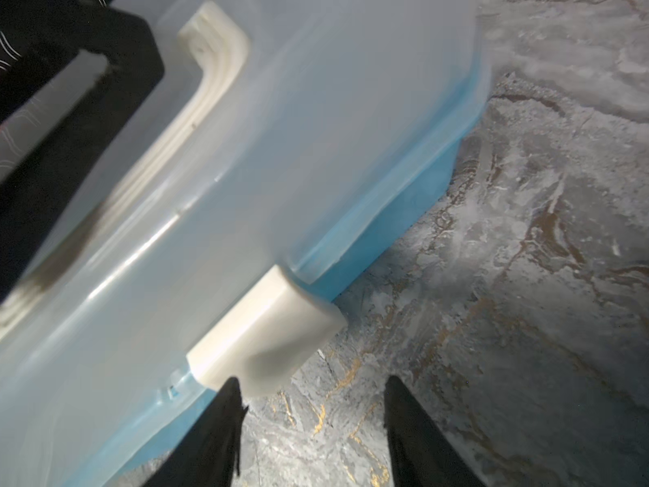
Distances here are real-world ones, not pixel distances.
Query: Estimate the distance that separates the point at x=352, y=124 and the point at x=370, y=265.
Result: It's about 104 millimeters.
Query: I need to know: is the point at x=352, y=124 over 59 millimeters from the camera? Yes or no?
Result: yes
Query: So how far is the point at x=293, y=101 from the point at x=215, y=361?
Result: Just about 83 millimeters.
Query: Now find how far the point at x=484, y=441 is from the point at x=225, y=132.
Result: ~164 millimeters
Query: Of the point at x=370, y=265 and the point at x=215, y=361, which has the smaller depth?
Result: The point at x=215, y=361 sits closer.
